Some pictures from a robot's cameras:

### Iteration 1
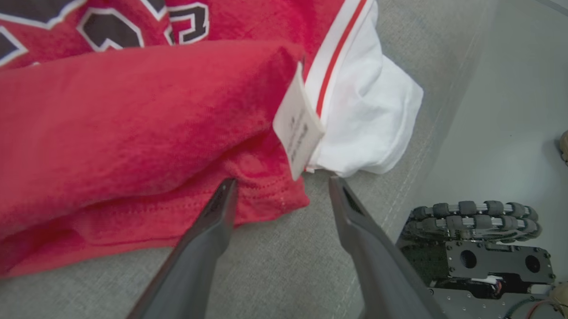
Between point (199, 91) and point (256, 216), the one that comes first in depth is point (199, 91).

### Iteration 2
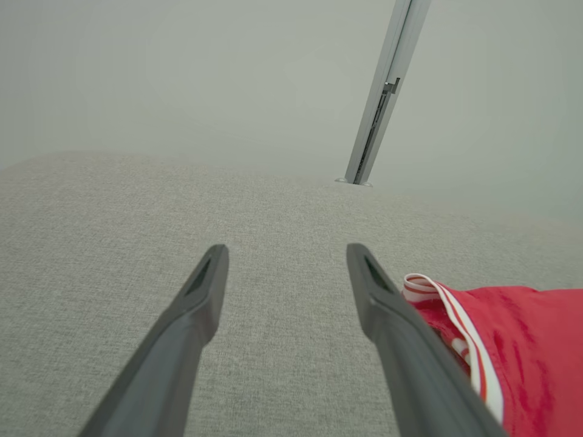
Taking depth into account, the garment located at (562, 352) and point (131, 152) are 926 mm apart.
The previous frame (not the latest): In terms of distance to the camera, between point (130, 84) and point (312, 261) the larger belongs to point (312, 261).
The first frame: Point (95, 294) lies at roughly 106 mm from the camera.
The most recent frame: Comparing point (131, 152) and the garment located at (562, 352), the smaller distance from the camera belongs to the garment located at (562, 352).
